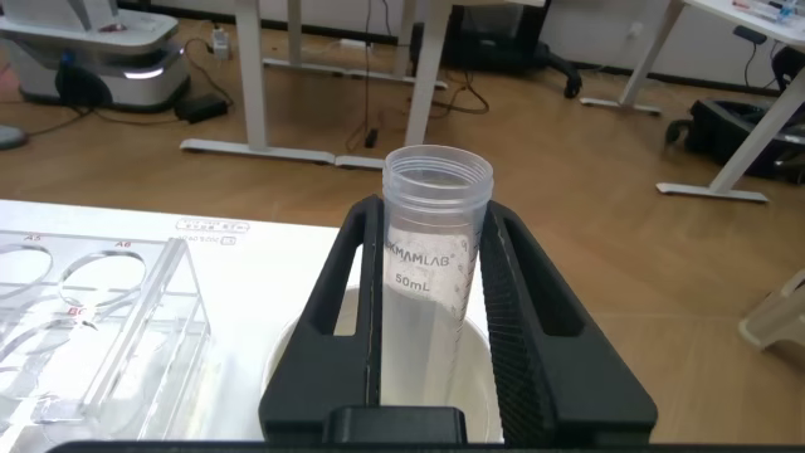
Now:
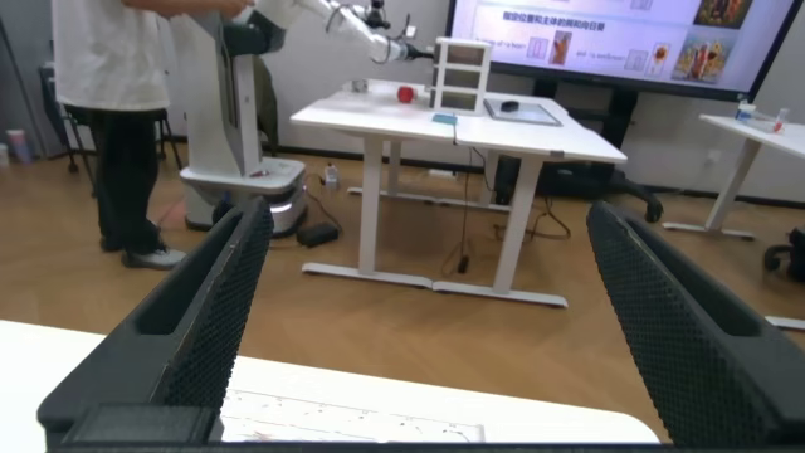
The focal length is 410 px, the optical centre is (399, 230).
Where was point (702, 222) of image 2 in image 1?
[616, 97]
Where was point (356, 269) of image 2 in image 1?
[246, 145]
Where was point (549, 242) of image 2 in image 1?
[466, 116]
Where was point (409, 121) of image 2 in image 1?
out of view
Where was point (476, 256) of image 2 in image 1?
[385, 129]
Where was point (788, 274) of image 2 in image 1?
[685, 146]
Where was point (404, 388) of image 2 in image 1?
[152, 219]
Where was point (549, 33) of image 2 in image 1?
out of view
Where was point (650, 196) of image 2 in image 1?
[572, 71]
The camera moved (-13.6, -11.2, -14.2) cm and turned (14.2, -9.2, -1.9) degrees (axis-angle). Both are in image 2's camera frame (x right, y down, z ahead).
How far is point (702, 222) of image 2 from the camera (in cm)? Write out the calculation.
In image 1: (616, 97)
Lens distortion: small
Corrected for the turn = (616, 97) rotated by (-14.2, 9.2, 1.9) degrees = (698, 204)
Disparity in y = 204 - 222 = -18 px
Pixels from centre = 204 - 230 = -26 px
Depth = (focal length × move down - pixels from centre × move ahead) / disparity = (410 × (-11.2) - (-26) × (-14.2)) / (-18) = (-4592 - 369.2) / (-18) = -4961.2 / (-18) = 275.6 cm
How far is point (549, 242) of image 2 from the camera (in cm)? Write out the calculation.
In image 1: (466, 116)
Lens distortion: small
Corrected for the turn = (466, 116) rotated by (-14.2, 9.2, 1.9) degrees = (535, 222)
Disparity in y = 222 - 242 = -20 px
Pixels from centre = 222 - 230 = -8 px
Depth = (focal length × move down - pixels from centre × move ahead) / disparity = (410 × (-11.2) - (-8) × (-14.2)) / (-20) = (-4592 - 113.6) / (-20) = -4705.6 / (-20) = 235.3 cm
